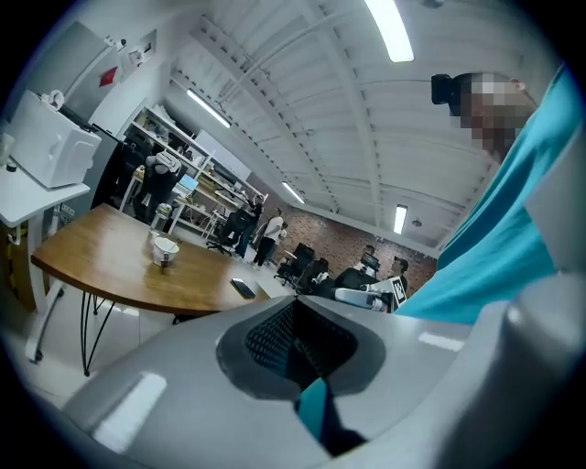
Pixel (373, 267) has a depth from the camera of 156 centimetres.
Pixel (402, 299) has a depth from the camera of 23 centimetres.
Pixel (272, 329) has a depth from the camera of 7 centimetres.
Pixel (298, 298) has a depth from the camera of 10 centimetres.
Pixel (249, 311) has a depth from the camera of 8 centimetres.
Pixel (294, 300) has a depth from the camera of 10 centimetres.
